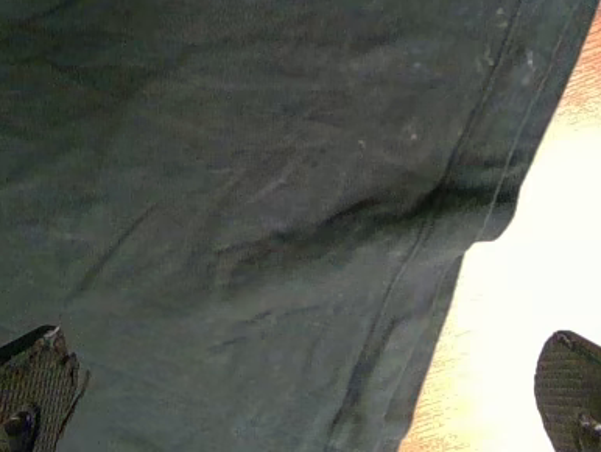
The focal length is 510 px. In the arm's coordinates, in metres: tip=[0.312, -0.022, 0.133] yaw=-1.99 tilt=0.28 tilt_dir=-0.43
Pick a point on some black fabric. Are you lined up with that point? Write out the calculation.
Black fabric: at (186, 102)
Where the gripper would land: (304, 200)
Error right in the picture ≈ -0.055 m
Error up in the picture ≈ 0.045 m
Picture right, in the arm's axes = (cos(yaw), sin(yaw)) = (cos(-1.99), sin(-1.99)) = (-0.407, -0.913)
Picture up, in the arm's axes = (-sin(yaw), cos(yaw)) = (0.913, -0.407)
Move = error right · picture right + error up · picture up = -0.055 · (-0.407, -0.913) + 0.045 · (0.913, -0.407) = (0.063, 0.032) m
Goal = tip + move = (0.312, -0.022) + (0.063, 0.032) = (0.375, 0.010) m
Distance to move = √(0.063² + 0.032²) = 0.071 m
Lined up (within 0.02 m)? 0.071 ≥ 0.02, so no
